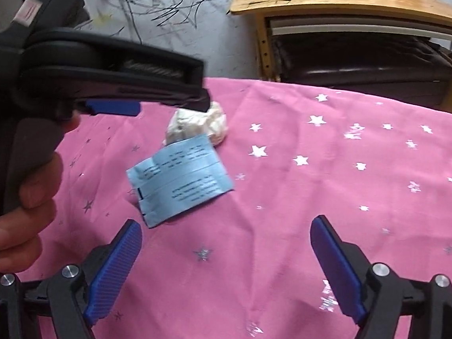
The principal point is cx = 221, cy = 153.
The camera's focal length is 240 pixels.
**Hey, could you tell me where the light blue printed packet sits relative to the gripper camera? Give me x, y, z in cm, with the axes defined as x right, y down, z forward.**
(-2.7, 1.2, 17.7)

